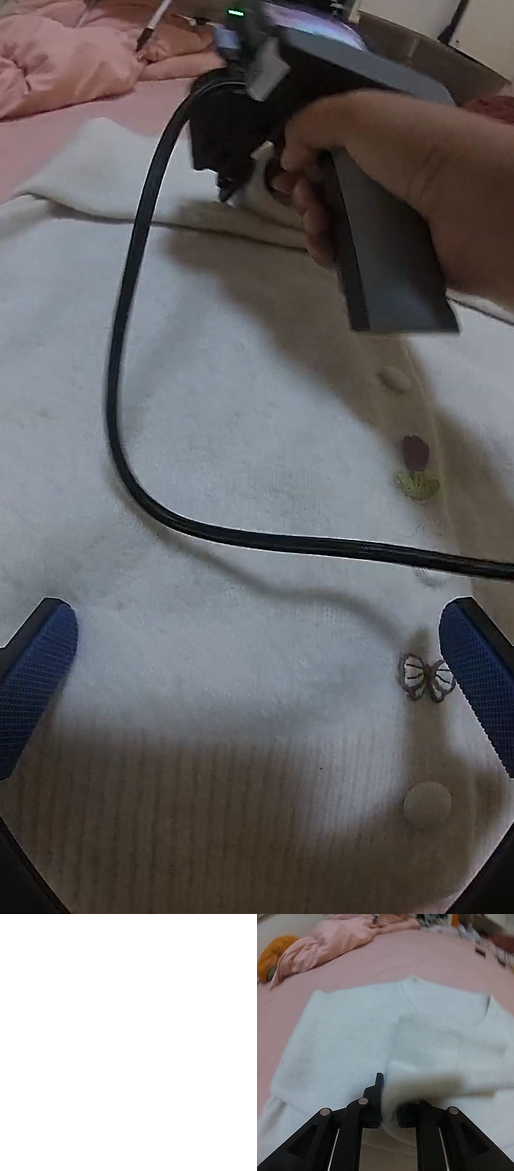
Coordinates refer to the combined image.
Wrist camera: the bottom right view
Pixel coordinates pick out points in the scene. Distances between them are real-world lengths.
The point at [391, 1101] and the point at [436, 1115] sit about 3.9 centimetres from each other.
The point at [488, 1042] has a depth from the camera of 12.1 centimetres.
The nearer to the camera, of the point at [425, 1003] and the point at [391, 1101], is the point at [391, 1101].
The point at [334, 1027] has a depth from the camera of 15.4 centimetres.
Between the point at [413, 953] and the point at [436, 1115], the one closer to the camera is the point at [436, 1115].
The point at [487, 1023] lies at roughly 13.6 centimetres from the camera.
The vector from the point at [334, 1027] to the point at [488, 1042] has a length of 20.7 centimetres.
